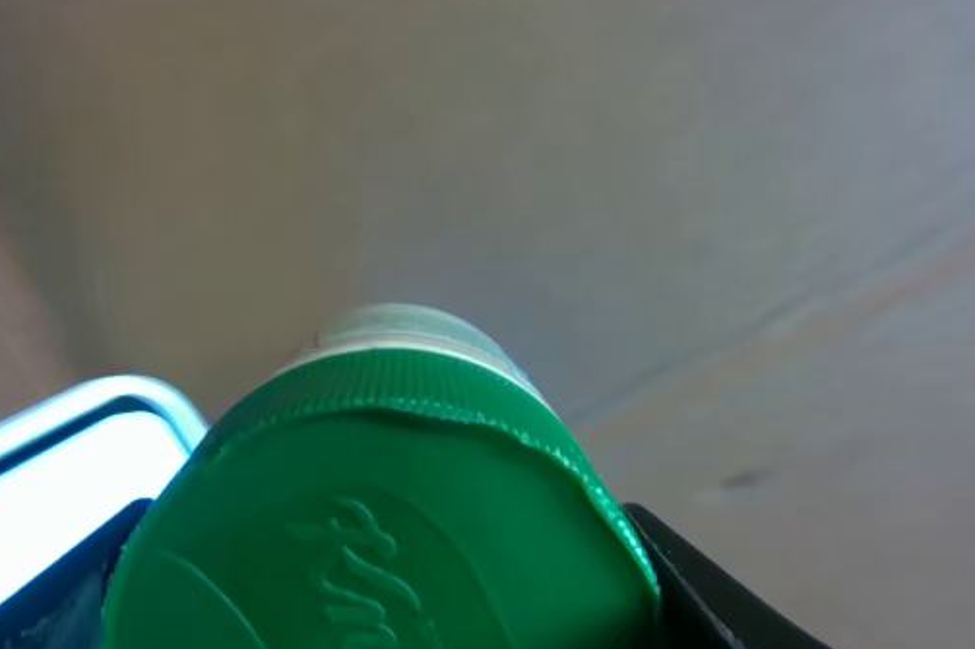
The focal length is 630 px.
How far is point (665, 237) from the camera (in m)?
0.216
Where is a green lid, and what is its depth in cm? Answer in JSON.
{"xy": [384, 520], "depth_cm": 6.9}
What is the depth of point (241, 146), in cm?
28.2
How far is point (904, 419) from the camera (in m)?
0.193
